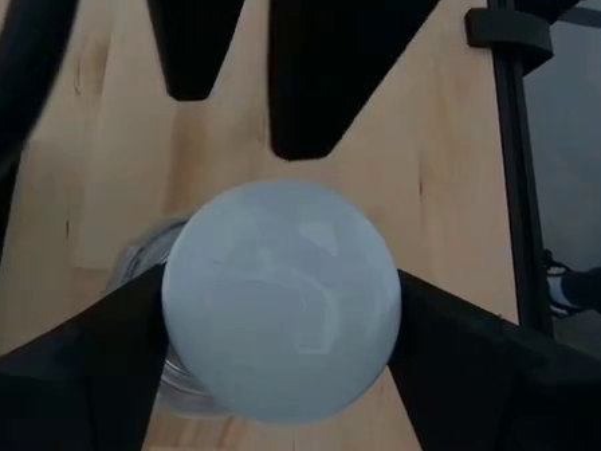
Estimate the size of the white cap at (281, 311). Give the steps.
Actual span ≈ 4.8 cm
Opposite edges: (281, 180), (281, 422)
Apparent span = 422 − 180 = 242 px
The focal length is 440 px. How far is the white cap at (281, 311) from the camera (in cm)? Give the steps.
Distance from the camera = focal length × actual span / apparent span = 440 × 4.8 / 242 = 8.7 cm
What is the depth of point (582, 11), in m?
1.456
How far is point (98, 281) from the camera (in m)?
0.214
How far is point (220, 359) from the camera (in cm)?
8.3
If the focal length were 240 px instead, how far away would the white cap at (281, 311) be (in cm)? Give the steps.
Distance from the camera = focal length × actual span / apparent span = 240 × 4.8 / 242 = 4.8 cm
